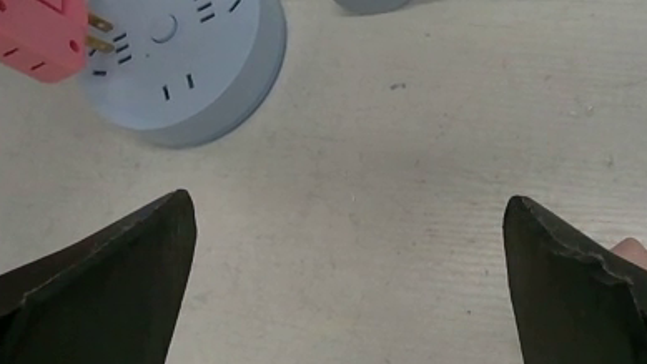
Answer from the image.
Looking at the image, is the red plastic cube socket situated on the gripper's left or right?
left
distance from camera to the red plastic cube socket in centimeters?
25.3
